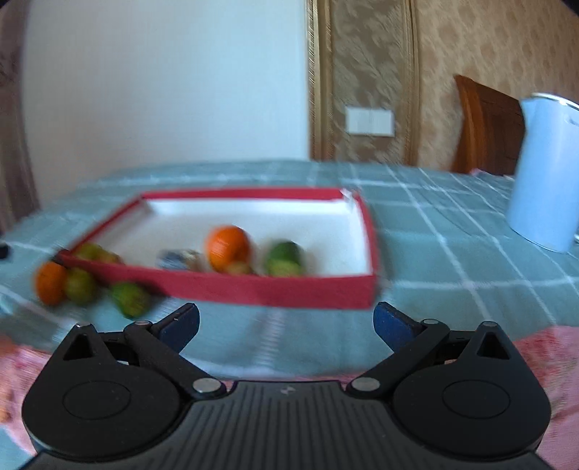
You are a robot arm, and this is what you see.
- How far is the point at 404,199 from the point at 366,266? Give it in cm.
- 23.4 cm.
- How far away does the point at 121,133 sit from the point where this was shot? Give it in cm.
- 77.7 cm.
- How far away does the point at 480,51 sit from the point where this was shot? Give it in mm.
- 719 mm.
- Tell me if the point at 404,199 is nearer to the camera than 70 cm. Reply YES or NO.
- YES.
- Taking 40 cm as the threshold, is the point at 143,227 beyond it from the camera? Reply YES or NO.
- NO.
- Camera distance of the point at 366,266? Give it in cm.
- 22.4 cm.
